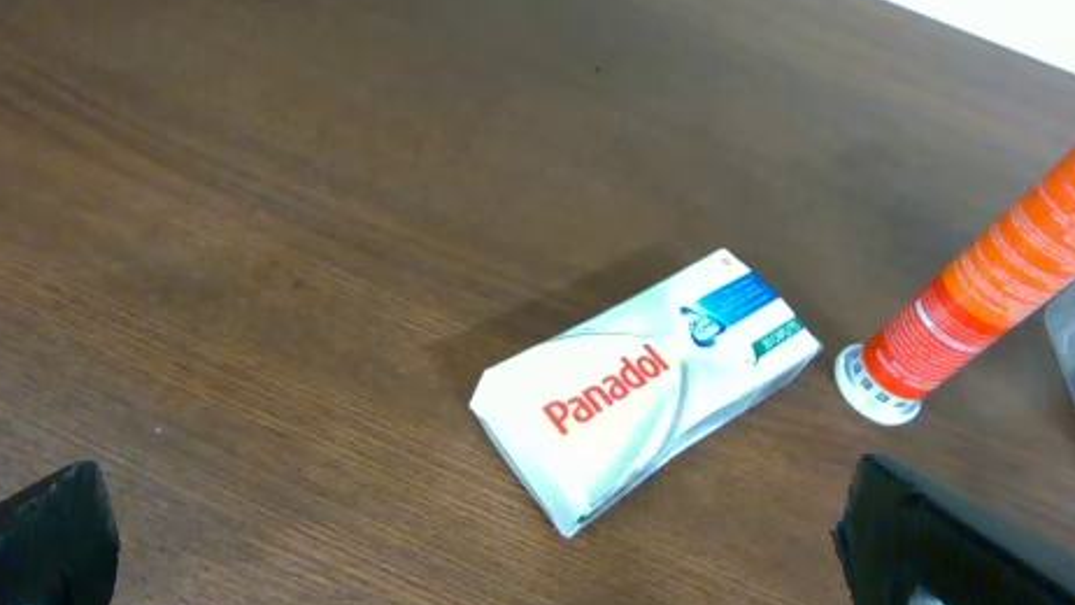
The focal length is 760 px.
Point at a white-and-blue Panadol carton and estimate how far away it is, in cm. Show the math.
Location: (601, 403)
Opposite edges: (601, 315), (693, 444)
Span in the image = sqrt((693 - 601)**2 + (444 - 315)**2) = 158 px
Actual span ~ 5.0 cm
Depth = focal length * actual span / span in the image = 760 * 5.0 / 158 = 24.1 cm
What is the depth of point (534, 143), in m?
0.351
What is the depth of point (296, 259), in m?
0.276
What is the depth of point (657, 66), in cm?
42.2
